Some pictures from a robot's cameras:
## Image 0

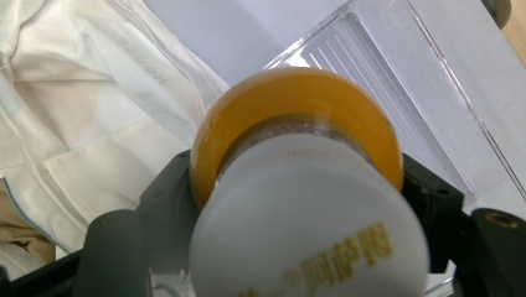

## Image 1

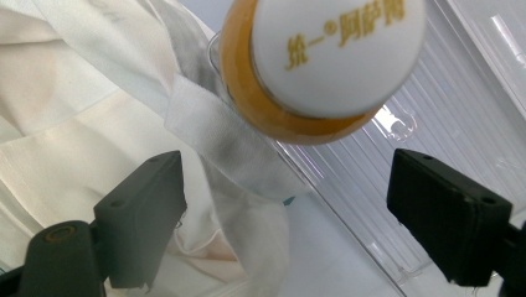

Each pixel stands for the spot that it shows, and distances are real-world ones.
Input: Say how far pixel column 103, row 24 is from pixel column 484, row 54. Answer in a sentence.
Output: The distance is about 25.4 cm.
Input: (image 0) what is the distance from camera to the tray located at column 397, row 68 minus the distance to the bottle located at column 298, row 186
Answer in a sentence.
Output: Depth difference is 22.0 cm.
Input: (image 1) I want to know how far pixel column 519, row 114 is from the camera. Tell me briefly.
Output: Looks like 20.9 cm.
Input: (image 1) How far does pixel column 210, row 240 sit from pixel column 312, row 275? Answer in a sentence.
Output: My estimate is 11.1 cm.
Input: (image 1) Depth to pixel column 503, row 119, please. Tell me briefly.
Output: About 21.0 cm from the camera.
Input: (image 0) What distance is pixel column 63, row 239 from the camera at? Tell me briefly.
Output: Approximately 23.4 cm.
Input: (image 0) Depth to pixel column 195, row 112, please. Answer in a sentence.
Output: I'd say 20.9 cm.
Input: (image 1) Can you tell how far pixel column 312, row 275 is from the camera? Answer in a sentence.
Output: Pixel column 312, row 275 sits about 25.8 cm away.
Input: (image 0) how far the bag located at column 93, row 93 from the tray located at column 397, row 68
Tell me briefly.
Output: ~32.2 cm
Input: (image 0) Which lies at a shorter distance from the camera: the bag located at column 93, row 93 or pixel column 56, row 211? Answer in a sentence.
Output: The nearer one is pixel column 56, row 211.
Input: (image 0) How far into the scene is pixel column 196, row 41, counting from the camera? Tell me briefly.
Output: Around 27.5 cm.
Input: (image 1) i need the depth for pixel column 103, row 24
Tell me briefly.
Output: About 13.5 cm.
